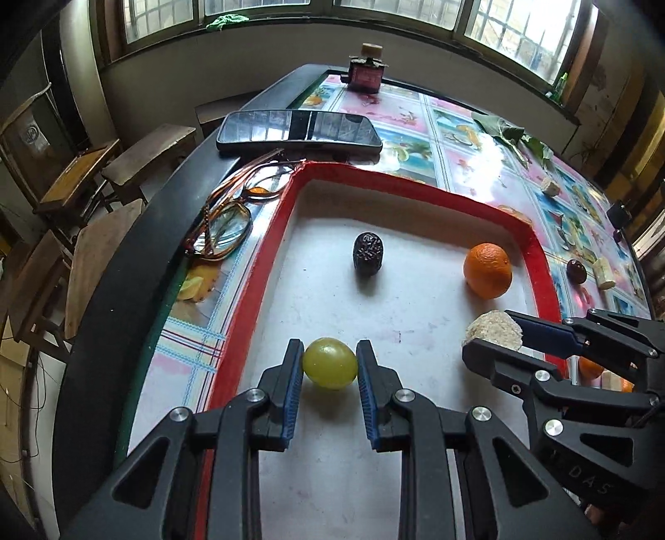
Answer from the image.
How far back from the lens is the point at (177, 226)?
Measured from the camera, the point at (177, 226) is 0.160 m away.
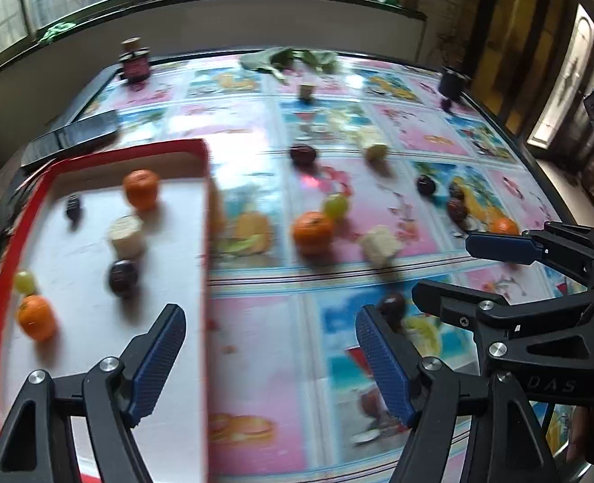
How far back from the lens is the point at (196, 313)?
Measured from the camera, the point at (196, 313) is 0.180 m away.
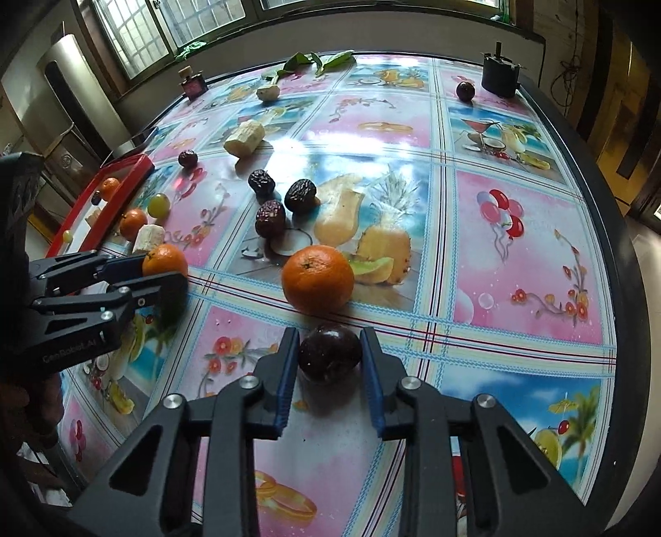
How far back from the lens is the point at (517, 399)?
Measured from the camera, the point at (517, 399) is 0.092 m away.
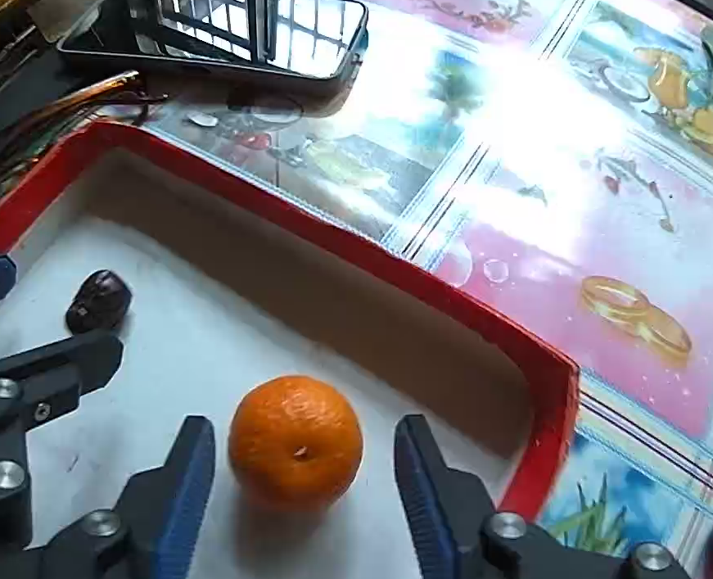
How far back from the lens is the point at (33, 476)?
Measured from the camera, the point at (33, 476) is 0.135 m away.
